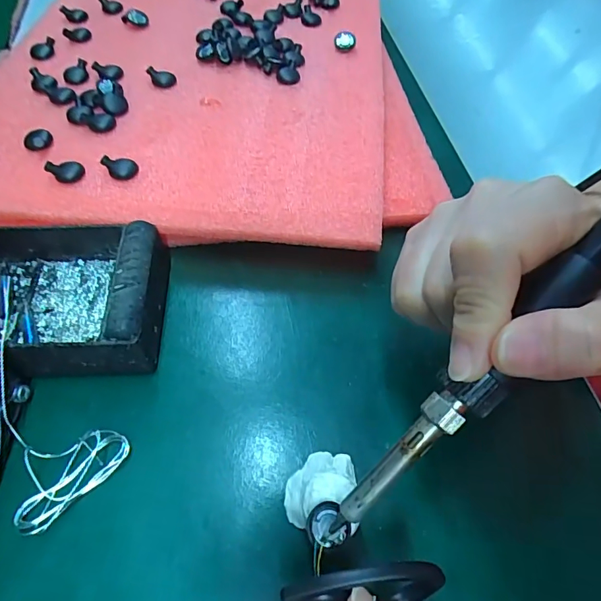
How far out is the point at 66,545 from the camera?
183 millimetres

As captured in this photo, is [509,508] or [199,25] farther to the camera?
[199,25]

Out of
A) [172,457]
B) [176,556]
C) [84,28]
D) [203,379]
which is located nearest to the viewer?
[176,556]

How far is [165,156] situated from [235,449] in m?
0.170

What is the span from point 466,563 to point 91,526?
15.5 cm

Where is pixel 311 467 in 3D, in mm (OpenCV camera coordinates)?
(5, 72, 192)

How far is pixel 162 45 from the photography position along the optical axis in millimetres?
325

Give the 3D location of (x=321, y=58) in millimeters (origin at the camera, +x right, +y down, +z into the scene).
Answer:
(15, -175, 321)

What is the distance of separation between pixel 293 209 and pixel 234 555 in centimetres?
16.7

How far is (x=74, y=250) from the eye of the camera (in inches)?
9.75

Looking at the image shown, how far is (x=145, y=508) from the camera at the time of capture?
0.625ft

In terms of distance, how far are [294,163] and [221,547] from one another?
199mm

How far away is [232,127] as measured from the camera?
0.901 feet

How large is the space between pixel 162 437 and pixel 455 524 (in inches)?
5.29

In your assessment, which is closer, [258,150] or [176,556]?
[176,556]

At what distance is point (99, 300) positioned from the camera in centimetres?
23.1

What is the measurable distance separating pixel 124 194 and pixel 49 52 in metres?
0.155

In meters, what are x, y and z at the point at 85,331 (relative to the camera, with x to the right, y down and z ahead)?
(-0.108, 0.015, 0.224)

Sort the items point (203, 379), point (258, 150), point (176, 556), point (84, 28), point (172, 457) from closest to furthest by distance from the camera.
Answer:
point (176, 556) → point (172, 457) → point (203, 379) → point (258, 150) → point (84, 28)

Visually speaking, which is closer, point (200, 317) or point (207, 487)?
point (207, 487)

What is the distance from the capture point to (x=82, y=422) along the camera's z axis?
0.686 ft

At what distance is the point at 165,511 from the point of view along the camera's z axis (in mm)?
190

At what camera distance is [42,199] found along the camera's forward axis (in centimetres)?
24.1
